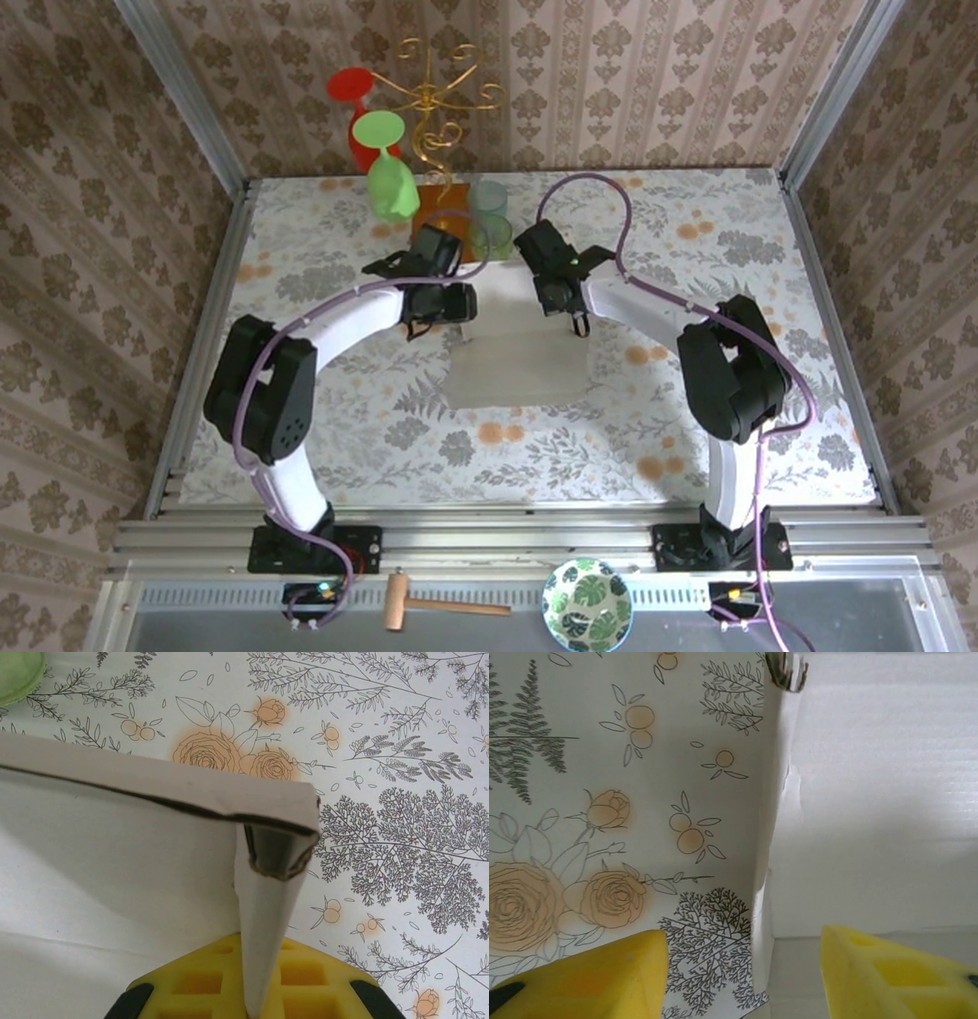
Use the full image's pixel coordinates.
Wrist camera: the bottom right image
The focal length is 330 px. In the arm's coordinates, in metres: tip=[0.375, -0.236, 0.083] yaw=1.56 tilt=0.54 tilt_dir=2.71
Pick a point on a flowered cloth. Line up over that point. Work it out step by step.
Flowered cloth: pixel (591, 789)
Where the gripper would land: (711, 900)
Gap right in the picture ≈ -0.054 m
Gap up in the picture ≈ 0.053 m
Picture right, in the arm's axes = (cos(yaw), sin(yaw)) = (cos(1.56), sin(1.56)) = (0.011, 1.000)
Picture up, in the arm's axes = (-sin(yaw), cos(yaw)) = (-1.000, 0.011)
Move = gap right × picture right + gap up × picture up = -0.054 × (0.011, 1.000) + 0.053 × (-1.000, 0.011) = (-0.054, -0.053) m
Target = tip + move = (0.375, -0.236) + (-0.054, -0.053) = (0.321, -0.289) m
Length of the move = √((-0.054)² + (-0.053)²) = 0.076 m
Already lined up (within 0.02 m)? 0.076 ≥ 0.02, so no
